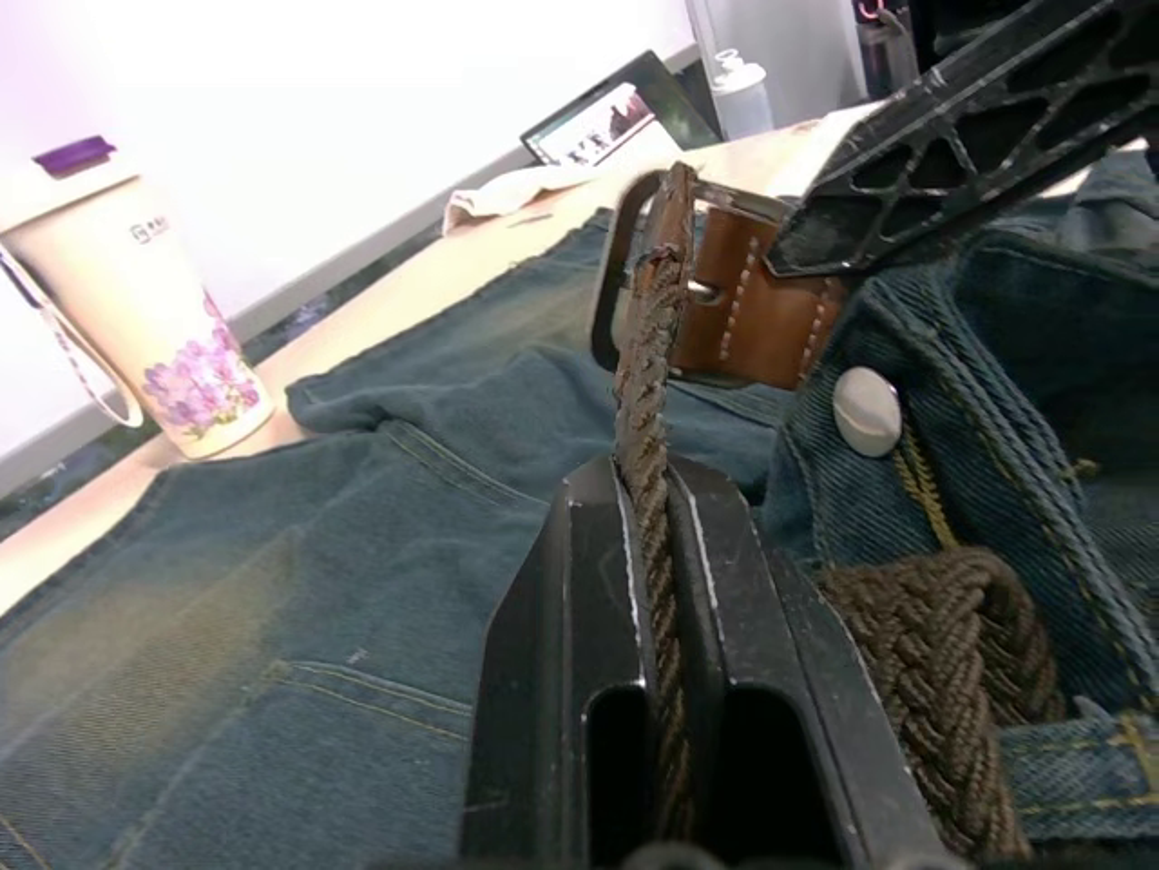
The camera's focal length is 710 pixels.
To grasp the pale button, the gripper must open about 0.012 m.
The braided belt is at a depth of 0.086 m.
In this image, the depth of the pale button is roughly 0.131 m.
